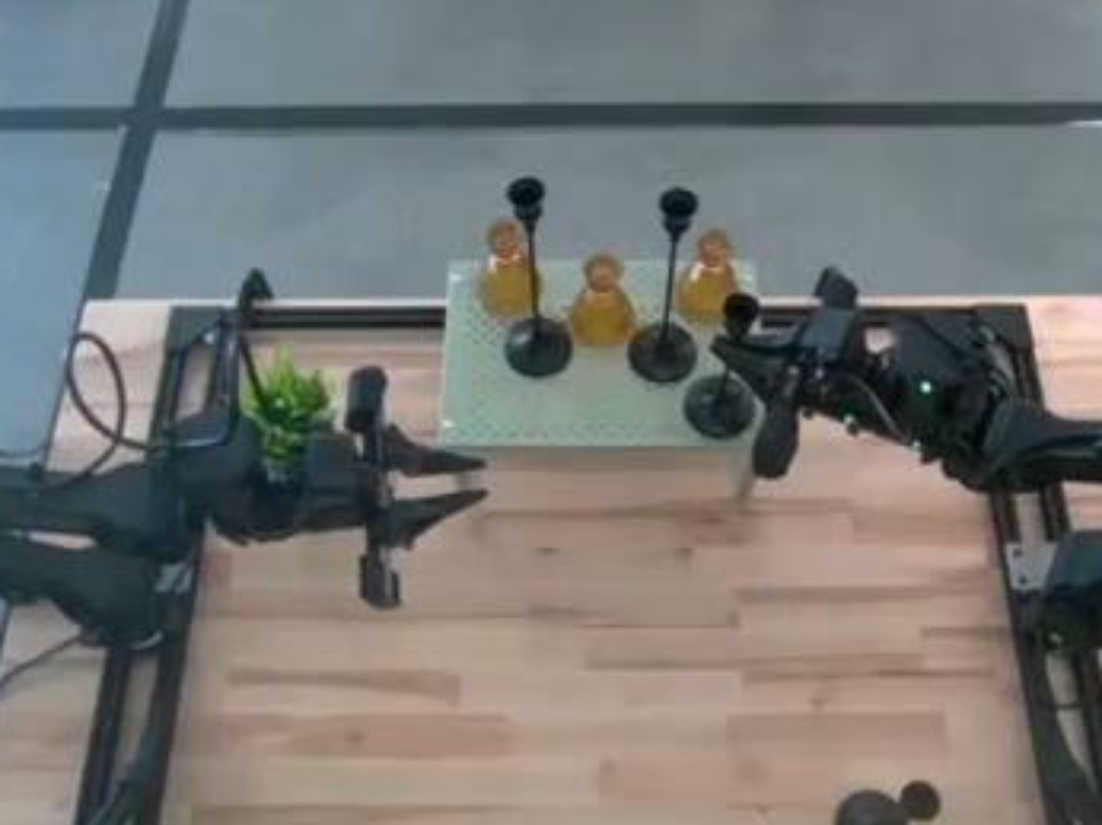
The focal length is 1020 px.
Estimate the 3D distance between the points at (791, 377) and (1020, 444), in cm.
19.1
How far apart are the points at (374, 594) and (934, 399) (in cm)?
45.4
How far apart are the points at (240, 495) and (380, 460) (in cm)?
11.3
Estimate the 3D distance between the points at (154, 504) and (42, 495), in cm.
7.6
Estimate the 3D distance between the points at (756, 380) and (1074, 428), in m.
0.258
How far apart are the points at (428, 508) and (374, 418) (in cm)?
9.0
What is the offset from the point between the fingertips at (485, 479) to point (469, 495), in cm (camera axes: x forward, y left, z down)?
-1.1, 1.1, 1.2
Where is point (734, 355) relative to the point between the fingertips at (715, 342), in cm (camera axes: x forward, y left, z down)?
-1.9, -1.4, 1.3
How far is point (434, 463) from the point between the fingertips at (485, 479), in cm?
4.1
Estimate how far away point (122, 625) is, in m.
0.908
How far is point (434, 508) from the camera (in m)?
0.777
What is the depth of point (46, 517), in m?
0.739
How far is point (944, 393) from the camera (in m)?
0.783
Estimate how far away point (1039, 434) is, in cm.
79.5
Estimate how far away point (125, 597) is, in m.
0.902
